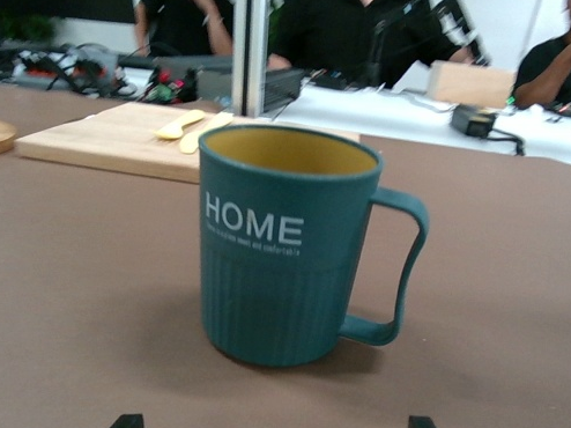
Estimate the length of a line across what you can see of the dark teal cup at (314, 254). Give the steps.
True size: about 10.9 cm
Edge pixels: (313, 131), (315, 359)
Size in the image = sqrt((315 - 313)^2 + (359 - 131)^2) = 228 px
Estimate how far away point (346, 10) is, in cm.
145.0
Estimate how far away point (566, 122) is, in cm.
111.1
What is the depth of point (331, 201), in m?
0.17
